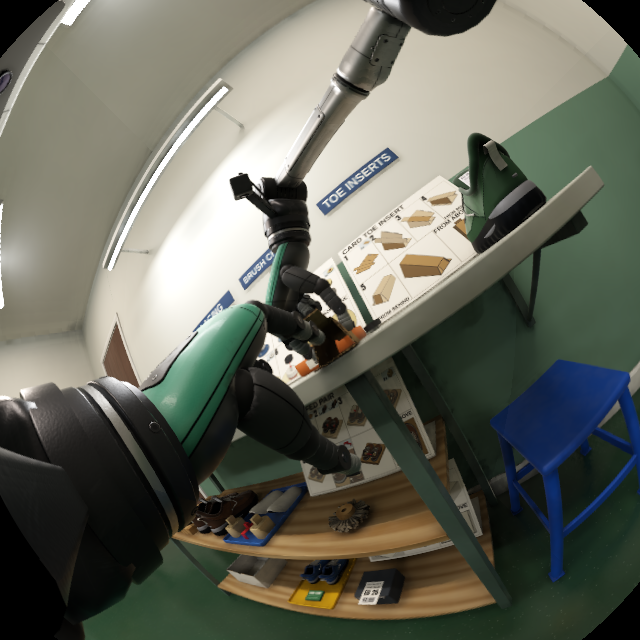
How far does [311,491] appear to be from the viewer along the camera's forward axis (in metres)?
0.663

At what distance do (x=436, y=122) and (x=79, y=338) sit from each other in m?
3.953

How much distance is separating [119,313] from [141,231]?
714mm

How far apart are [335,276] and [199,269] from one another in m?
0.736

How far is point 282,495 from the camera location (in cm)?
69.1

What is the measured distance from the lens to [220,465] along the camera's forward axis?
120.6 centimetres

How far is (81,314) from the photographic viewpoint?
2.051m

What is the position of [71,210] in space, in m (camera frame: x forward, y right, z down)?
(1.118, -1.959, -0.863)

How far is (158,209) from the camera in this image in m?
1.236

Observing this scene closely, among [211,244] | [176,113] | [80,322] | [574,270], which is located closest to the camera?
[574,270]

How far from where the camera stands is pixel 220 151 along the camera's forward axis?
100.2 cm

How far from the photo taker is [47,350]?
166.7cm

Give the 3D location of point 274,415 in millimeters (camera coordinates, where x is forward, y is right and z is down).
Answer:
(95, -18, 39)

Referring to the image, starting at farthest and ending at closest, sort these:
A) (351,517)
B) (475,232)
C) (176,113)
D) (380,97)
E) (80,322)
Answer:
(80,322)
(176,113)
(380,97)
(351,517)
(475,232)

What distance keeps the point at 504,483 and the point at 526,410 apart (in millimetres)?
488

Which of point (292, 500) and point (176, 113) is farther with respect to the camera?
point (176, 113)

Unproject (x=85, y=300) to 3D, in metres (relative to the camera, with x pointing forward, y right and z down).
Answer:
(1.960, -2.697, -0.224)

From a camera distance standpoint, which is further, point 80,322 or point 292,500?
point 80,322

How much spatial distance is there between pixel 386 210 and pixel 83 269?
2.735 meters

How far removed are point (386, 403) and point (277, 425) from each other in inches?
9.05

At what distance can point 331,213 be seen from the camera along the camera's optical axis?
2.679ft

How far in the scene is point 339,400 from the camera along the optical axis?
2.390 ft

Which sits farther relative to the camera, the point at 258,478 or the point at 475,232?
the point at 258,478
